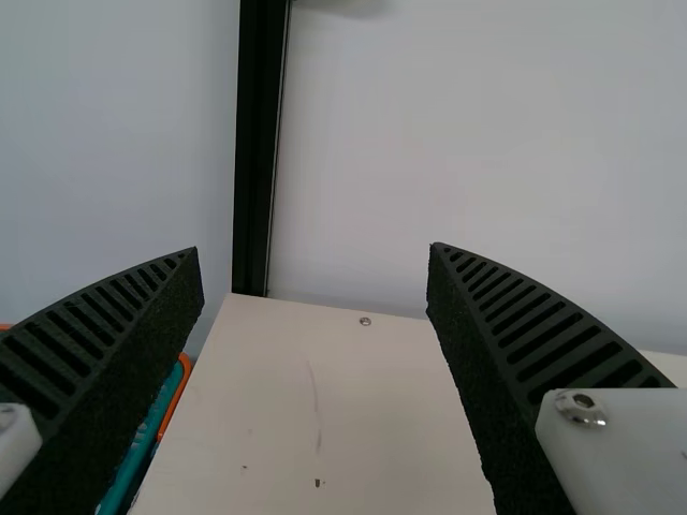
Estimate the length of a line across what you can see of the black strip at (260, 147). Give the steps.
Real size ≈ 4.1 cm
Edges: (237, 146), (277, 148)
Size in pixels = sqrt((277 - 237)^2 + (148 - 146)^2) = 40 px
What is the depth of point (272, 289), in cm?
55.5
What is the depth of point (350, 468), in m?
0.342
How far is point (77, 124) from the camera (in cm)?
45.8
